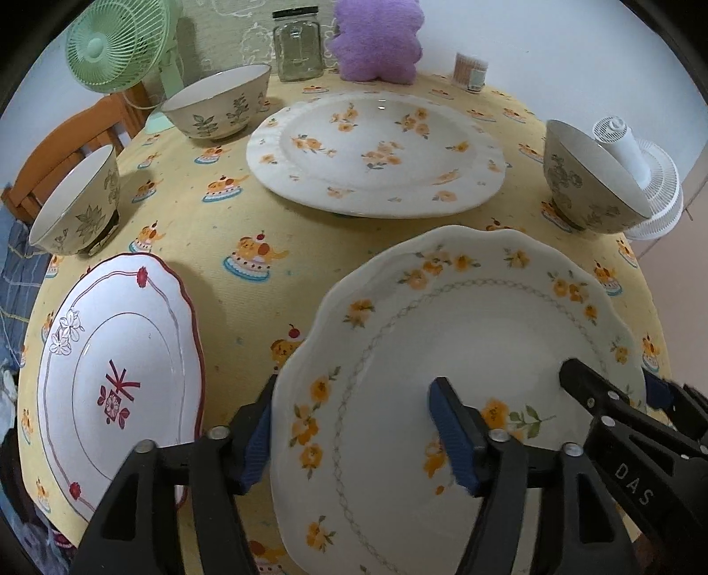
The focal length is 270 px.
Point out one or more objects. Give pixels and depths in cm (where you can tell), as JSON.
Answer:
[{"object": "red-trimmed plate", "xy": [119, 380]}, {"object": "purple plush", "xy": [376, 40]}, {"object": "wooden chair", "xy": [58, 150]}, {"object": "glass jar", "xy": [296, 44]}, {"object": "green fan", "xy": [115, 44]}, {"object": "larger flowered plate", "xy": [376, 155], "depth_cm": 20.8}]

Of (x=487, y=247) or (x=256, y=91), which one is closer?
(x=487, y=247)

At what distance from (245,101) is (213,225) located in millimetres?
135

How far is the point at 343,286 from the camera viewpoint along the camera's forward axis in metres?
0.113

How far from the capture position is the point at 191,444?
70 mm

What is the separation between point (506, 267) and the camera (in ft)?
0.438

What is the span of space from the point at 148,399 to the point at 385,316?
0.468ft

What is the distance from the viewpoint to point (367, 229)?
17.4 cm

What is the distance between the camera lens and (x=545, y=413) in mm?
115

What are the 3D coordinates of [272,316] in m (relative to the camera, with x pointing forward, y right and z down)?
(0.147, -0.047, 0.004)

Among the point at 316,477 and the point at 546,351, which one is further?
the point at 546,351

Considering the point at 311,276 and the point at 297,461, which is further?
the point at 311,276

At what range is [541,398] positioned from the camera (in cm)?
11.8

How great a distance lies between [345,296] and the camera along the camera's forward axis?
0.369ft

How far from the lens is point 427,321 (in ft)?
0.422

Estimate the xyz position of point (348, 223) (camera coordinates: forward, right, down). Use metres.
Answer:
(0.176, -0.005, -0.057)

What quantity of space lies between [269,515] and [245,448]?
0.230 feet

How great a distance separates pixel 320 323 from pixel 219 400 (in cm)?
7.5
